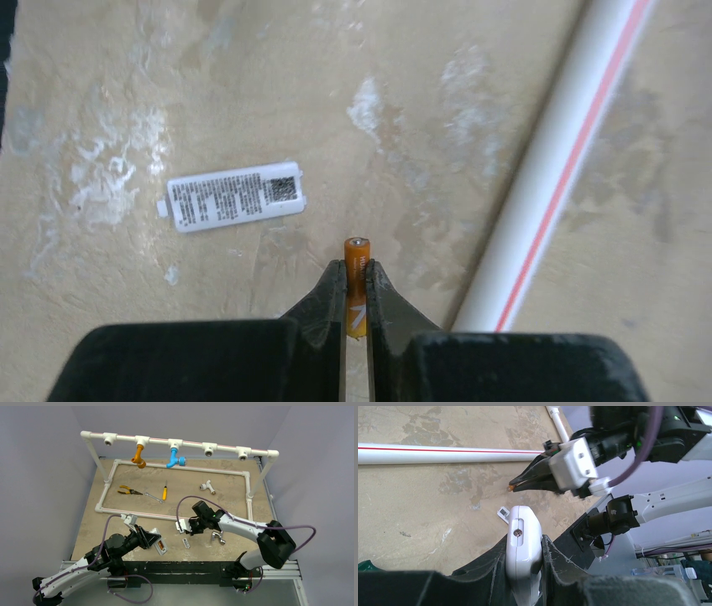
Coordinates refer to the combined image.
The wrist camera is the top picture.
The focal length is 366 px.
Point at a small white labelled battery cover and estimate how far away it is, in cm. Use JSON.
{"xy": [233, 196], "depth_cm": 16.0}
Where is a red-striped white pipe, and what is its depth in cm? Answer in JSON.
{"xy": [546, 167], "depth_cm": 16.7}
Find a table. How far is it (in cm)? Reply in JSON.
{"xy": [210, 76], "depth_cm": 15.3}
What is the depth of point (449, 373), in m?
0.031
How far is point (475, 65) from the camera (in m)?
0.174
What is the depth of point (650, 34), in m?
0.189
